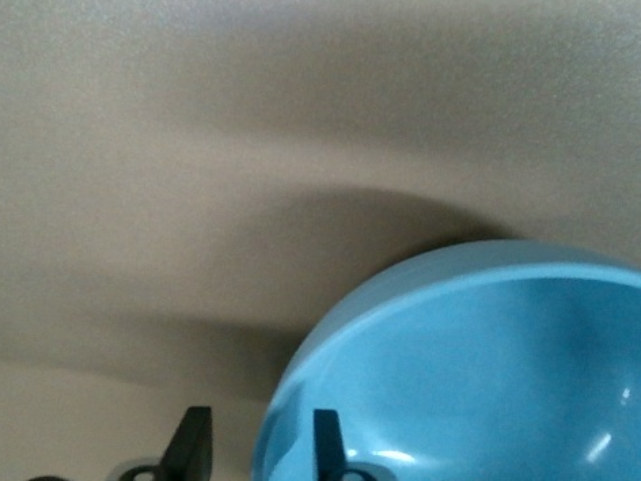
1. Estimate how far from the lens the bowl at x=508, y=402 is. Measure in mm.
approx. 188 millimetres
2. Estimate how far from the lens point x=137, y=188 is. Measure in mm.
approx. 162 millimetres
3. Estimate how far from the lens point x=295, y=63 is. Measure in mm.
approx. 148 millimetres
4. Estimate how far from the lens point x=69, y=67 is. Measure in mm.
approx. 148 millimetres
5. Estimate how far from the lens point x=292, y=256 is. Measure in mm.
approx. 171 millimetres
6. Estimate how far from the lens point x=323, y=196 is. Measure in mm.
approx. 163 millimetres
